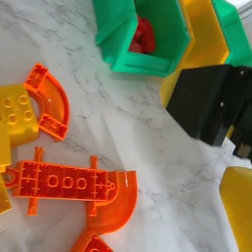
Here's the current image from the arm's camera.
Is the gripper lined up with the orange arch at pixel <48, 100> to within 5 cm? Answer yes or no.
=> no
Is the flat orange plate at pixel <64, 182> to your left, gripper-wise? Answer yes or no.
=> yes
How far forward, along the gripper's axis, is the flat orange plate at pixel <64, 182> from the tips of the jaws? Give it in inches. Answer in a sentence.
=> Measured along the approach axis, the fingertips are short of the flat orange plate at pixel <64, 182> by 3.8 in.
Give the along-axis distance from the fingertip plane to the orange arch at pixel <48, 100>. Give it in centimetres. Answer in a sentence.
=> Depth-wise, along the approach, the orange arch at pixel <48, 100> lies in front of the fingers by 16.3 cm.
